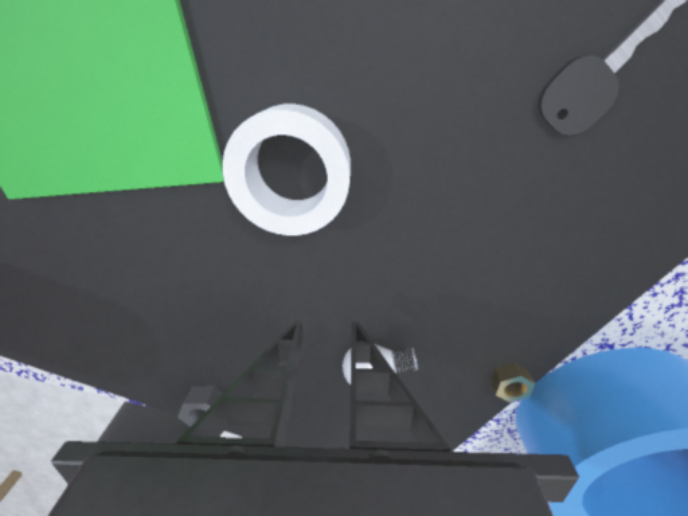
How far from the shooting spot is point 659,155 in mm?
140

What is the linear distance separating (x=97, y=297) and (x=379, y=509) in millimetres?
188

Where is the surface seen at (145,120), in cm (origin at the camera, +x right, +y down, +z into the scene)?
(-7.9, -5.5, 13.7)

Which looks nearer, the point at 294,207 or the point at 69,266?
the point at 294,207

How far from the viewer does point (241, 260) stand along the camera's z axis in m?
0.172

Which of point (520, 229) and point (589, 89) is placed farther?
point (520, 229)

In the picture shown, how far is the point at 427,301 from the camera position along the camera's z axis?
0.180 m

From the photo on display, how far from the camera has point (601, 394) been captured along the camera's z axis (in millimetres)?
176

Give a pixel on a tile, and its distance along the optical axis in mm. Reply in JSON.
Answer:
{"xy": [100, 98], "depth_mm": 134}

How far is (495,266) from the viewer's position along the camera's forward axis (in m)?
0.168

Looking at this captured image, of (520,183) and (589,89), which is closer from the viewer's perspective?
(589,89)

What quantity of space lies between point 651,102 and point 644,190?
0.036 metres

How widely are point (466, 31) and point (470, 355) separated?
0.159 meters

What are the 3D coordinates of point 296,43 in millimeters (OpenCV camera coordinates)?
(-17, -78, 125)

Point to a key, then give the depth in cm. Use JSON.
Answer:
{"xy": [594, 78], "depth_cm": 12.4}

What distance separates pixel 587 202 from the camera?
15.0 cm

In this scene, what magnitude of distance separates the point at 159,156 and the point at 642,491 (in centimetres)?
32.4

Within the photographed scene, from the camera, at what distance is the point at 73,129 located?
0.140 metres

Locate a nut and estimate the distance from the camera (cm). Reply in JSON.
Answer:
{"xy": [512, 375], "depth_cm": 19.3}

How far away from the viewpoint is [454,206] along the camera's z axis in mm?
154
